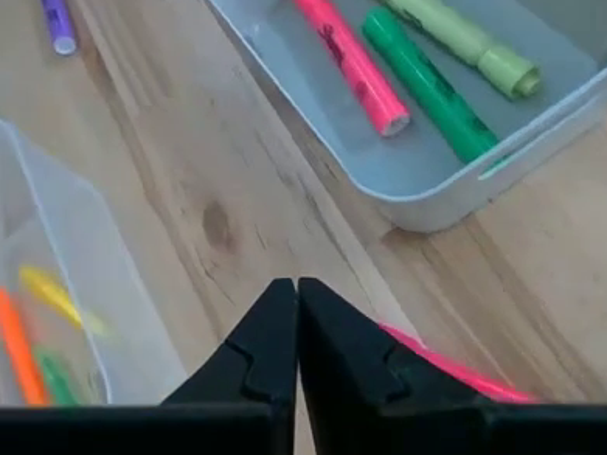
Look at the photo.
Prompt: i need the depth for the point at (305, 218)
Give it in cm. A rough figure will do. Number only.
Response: 28

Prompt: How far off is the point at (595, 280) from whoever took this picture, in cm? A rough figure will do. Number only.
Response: 24

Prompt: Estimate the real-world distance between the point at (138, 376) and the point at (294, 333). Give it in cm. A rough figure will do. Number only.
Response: 23

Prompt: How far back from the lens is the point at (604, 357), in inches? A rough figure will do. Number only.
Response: 9

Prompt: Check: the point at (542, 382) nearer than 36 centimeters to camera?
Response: yes

